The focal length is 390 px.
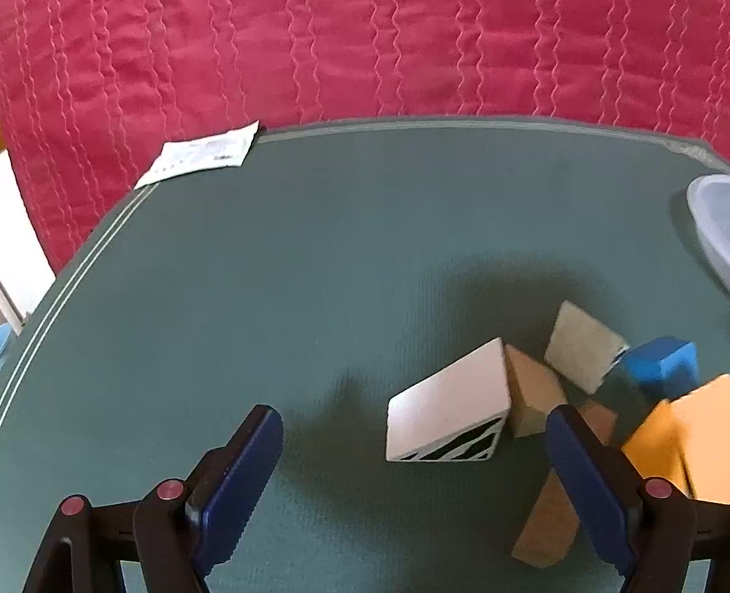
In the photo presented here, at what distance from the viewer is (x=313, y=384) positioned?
0.18 m

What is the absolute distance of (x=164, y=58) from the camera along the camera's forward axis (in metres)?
0.40

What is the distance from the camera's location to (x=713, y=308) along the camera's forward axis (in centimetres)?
17.2

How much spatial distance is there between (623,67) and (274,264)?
49.6cm

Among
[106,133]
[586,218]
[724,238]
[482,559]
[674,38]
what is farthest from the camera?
[106,133]

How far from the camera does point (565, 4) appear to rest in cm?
32.5

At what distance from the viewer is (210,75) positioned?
1.368ft

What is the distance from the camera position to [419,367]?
17.9 cm

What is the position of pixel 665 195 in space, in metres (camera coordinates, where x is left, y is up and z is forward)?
(-0.275, 0.098, 0.272)

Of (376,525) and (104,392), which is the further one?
(104,392)

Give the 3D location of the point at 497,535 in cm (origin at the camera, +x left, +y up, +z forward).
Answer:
(-4.6, -8.8, 11.7)

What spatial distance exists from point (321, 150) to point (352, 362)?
0.888 feet

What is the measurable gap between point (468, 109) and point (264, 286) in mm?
355

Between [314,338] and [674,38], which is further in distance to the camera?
[674,38]

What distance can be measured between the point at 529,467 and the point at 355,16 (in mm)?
469

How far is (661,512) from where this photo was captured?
54 mm

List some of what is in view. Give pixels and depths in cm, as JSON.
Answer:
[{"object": "green desk", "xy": [301, 270], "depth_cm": 24.3}, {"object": "tan bar", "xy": [547, 528], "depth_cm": 9.4}]

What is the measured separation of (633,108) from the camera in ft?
1.30
